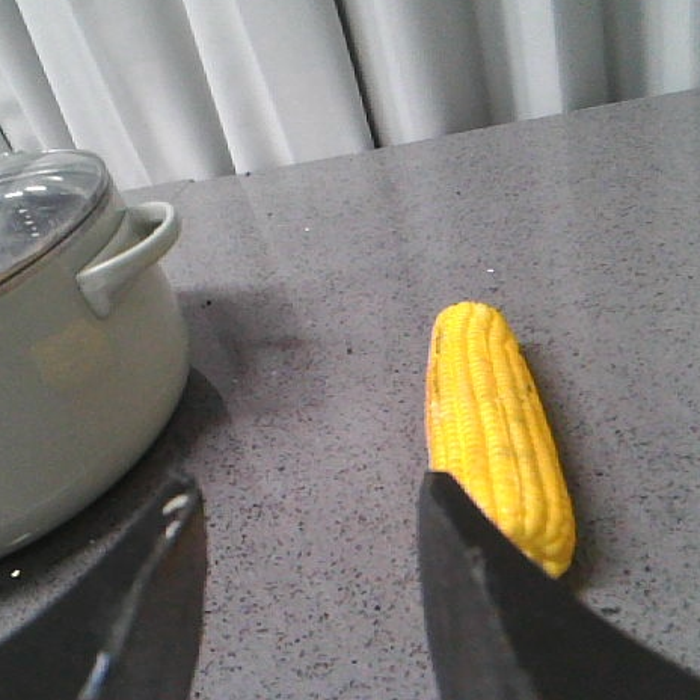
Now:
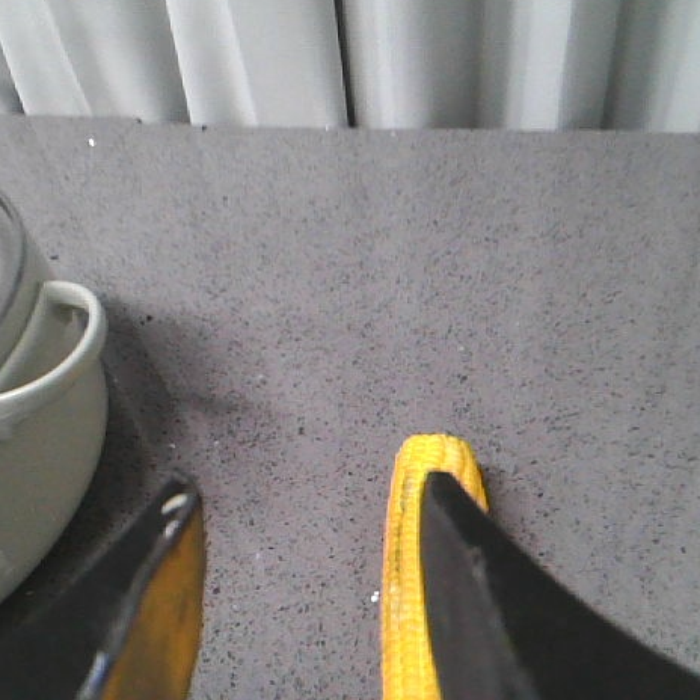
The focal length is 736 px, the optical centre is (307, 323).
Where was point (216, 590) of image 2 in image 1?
[281, 468]
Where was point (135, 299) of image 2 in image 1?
[196, 292]
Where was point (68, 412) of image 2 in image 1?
[137, 313]
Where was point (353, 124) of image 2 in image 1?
[379, 146]
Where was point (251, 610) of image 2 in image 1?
[314, 476]
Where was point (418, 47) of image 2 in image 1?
[424, 64]
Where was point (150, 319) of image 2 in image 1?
[209, 303]
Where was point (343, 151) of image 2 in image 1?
[370, 164]
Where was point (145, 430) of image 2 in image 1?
[210, 375]
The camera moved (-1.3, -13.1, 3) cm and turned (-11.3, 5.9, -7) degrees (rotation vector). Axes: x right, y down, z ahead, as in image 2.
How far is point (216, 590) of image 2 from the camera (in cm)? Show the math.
Match in image 1: (281, 468)
Lens distortion: small
Without the rotation = (281, 468) rotated by (11.3, -5.9, 7) degrees = (197, 313)
Parallax in y = 313 - 590 = -277 px
Pixels from centre = 313 - 323 = -10 px
Depth = (focal length * move down - pixels from centre * move ahead) / parallax = (736 * (-13.1) - (-10) * 3) / (-277) = (-9641.6 - (-30)) / (-277) = -9611.6 / (-277) = 34.7 cm
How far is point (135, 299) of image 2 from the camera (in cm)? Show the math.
Match in image 1: (196, 292)
Lens distortion: small
Without the rotation = (196, 292) rotated by (11.3, -5.9, 7) degrees = (126, 122)
Parallax in y = 122 - 299 = -177 px
Pixels from centre = 122 - 323 = -201 px
Depth = (focal length * move down - pixels from centre * move ahead) / parallax = (736 * (-13.1) - (-201) * 3) / (-177) = (-9641.6 - (-603)) / (-177) = -9038.6 / (-177) = 51.1 cm
